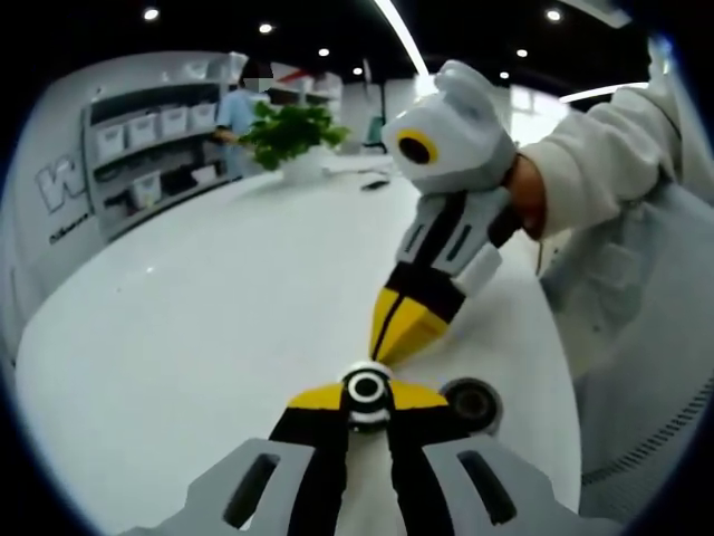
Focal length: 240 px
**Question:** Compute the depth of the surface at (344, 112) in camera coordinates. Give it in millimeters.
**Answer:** 3938

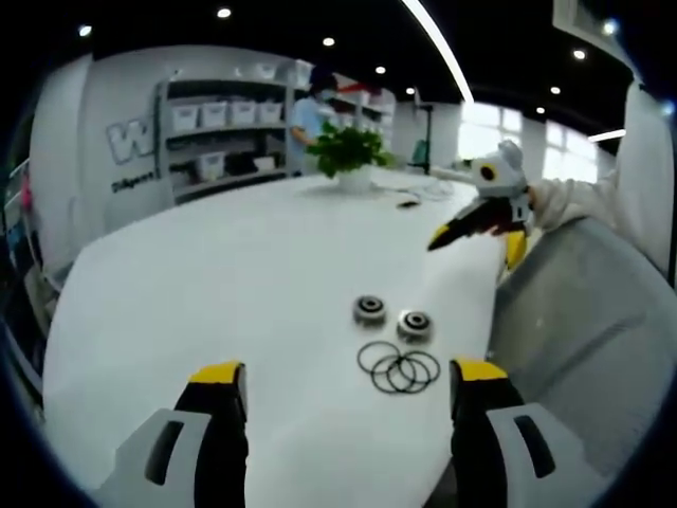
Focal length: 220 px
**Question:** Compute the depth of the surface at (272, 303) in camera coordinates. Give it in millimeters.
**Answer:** 290

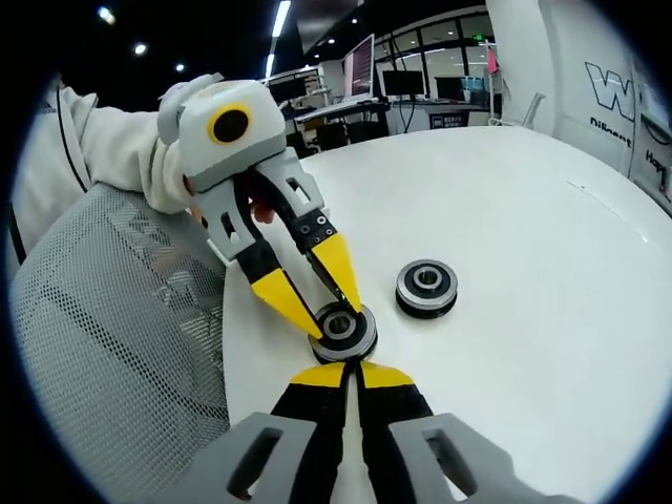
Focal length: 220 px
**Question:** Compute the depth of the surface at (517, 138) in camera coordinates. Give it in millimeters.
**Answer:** 481

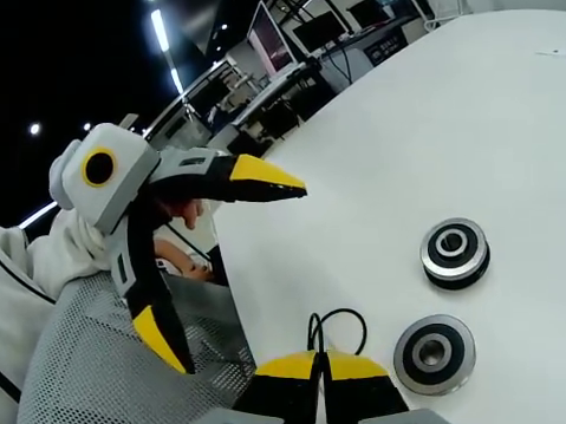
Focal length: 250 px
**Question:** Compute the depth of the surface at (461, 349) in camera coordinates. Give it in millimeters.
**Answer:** 79

